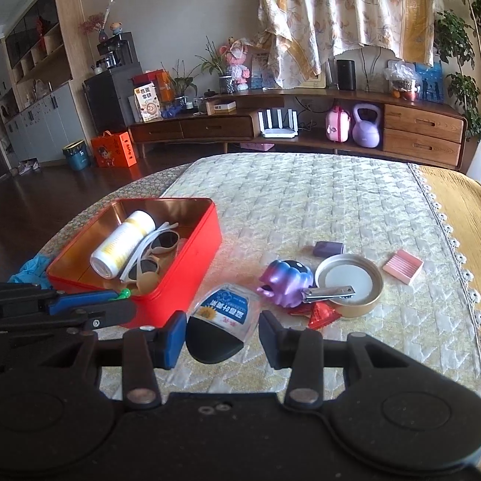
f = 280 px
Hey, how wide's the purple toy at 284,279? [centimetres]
4.1 centimetres

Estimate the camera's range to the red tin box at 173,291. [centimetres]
27.1 centimetres

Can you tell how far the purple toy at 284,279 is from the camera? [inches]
10.1 inches

